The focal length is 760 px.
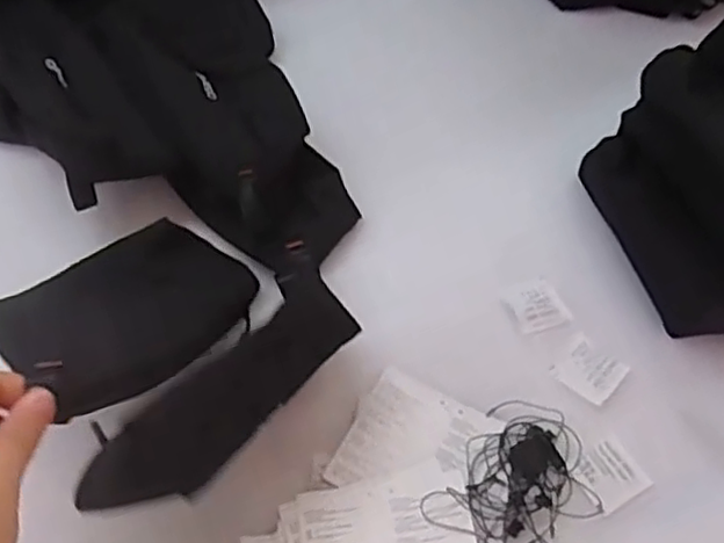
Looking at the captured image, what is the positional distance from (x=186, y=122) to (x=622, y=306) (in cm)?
33.7

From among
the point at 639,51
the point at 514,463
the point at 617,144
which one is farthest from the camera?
the point at 639,51

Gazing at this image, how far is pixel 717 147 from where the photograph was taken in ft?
1.690

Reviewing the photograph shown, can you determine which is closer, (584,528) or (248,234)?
(584,528)

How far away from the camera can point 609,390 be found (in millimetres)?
504

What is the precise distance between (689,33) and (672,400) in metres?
0.364

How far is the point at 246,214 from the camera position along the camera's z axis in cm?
53.8

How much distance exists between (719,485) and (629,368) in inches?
3.56

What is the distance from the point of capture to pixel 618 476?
471mm

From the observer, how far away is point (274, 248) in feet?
1.791

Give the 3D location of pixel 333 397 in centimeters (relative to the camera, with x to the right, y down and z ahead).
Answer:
(-1.9, 8.2, 49.6)

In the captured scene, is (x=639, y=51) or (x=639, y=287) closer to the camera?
(x=639, y=287)

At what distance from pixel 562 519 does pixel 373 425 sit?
128 millimetres

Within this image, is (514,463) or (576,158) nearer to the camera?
(514,463)

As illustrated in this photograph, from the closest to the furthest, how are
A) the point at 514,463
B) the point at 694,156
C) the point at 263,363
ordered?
1. the point at 263,363
2. the point at 514,463
3. the point at 694,156

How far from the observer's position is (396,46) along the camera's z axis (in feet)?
2.211

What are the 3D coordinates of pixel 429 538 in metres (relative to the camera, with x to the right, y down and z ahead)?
(0.039, 0.154, 0.435)

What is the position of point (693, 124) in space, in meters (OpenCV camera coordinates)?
(0.229, -0.101, 0.531)

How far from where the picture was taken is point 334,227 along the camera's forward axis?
1.903 ft

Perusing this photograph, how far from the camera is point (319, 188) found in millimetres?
576

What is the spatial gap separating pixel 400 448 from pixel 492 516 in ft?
0.226

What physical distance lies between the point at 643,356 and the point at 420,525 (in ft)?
0.644

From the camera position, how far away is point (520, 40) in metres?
0.672
